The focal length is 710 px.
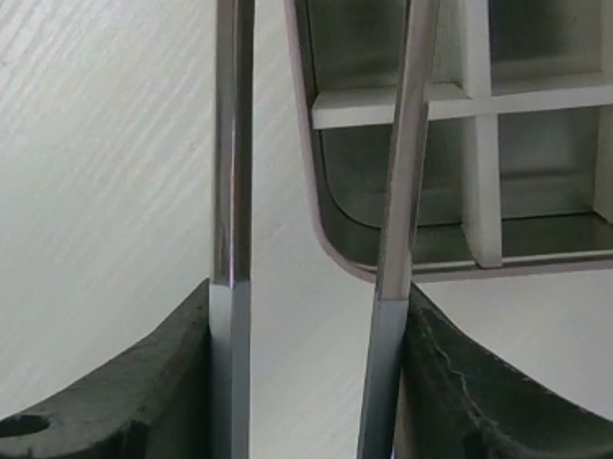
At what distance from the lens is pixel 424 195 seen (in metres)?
0.23

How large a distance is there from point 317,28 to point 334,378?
0.409 ft

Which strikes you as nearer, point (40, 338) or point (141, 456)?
point (141, 456)

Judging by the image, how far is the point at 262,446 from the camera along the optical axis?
27.2cm

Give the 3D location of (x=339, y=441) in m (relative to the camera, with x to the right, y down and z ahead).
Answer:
(0.013, 0.080, 0.269)

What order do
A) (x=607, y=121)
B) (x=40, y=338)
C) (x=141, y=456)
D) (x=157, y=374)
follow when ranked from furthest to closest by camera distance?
(x=40, y=338) > (x=607, y=121) > (x=157, y=374) > (x=141, y=456)

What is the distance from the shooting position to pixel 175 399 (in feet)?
0.28

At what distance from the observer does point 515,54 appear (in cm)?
22.0

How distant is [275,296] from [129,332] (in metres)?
0.06

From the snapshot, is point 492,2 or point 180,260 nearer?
point 492,2

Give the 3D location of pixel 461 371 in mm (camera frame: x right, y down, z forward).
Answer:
(21, 19, 94)

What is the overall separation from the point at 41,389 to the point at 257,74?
14.7 cm

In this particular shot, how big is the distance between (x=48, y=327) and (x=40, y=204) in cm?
4.7

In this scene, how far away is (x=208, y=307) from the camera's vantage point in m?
0.12

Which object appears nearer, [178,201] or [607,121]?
[607,121]

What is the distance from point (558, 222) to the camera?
0.23 m

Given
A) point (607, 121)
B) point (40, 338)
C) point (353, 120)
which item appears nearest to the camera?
point (353, 120)

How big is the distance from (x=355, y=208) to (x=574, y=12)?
3.62 inches

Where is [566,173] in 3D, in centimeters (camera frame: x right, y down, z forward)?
(8.5, -1.8, 22.9)

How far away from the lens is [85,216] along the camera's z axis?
0.822ft

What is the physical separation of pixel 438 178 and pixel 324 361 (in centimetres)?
8.0

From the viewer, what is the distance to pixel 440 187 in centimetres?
23.2

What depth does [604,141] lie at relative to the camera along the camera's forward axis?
217 millimetres
